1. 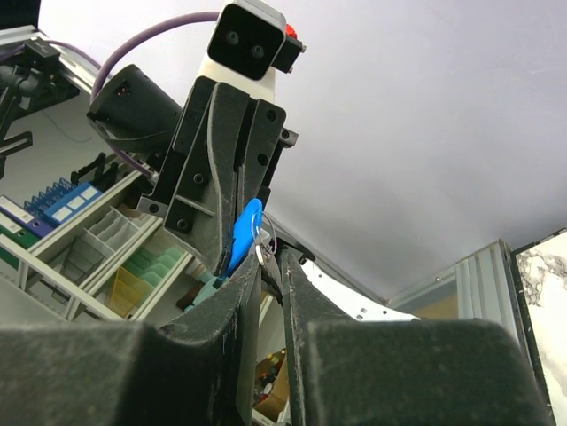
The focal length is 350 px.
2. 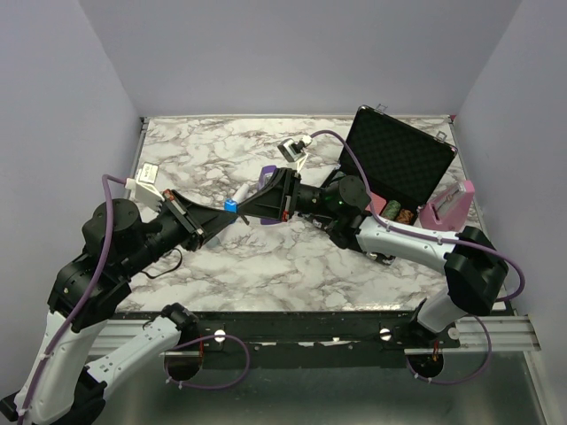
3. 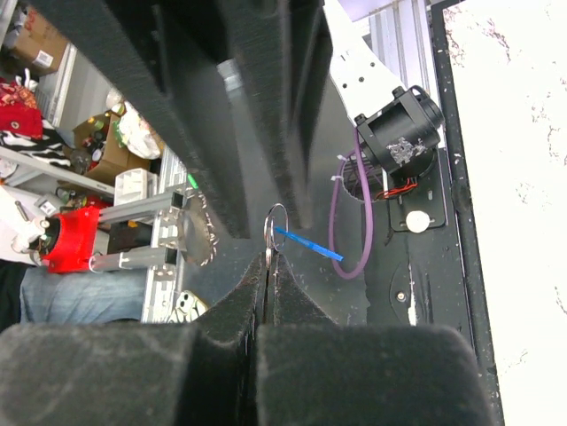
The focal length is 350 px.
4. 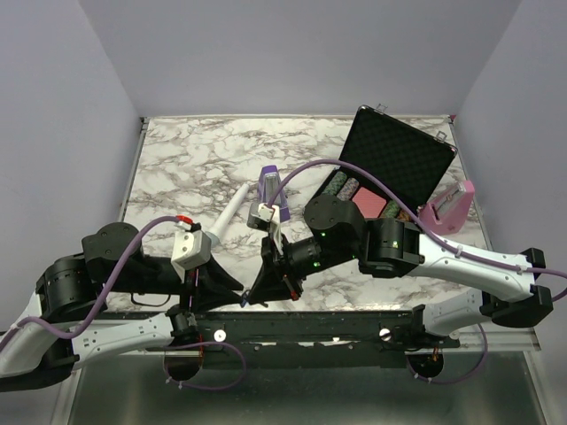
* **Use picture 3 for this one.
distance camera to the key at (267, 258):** 13.8 cm
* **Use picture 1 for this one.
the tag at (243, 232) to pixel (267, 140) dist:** 7.3 cm
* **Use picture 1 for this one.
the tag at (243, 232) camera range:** 16.8 cm
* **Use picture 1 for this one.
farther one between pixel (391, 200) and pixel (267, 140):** pixel (391, 200)
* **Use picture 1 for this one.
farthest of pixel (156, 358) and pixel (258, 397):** pixel (258, 397)
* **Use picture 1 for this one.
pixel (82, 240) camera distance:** 201.0 cm
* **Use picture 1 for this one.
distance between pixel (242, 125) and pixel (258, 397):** 217.6 cm
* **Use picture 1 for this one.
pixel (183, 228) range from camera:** 21.1 cm
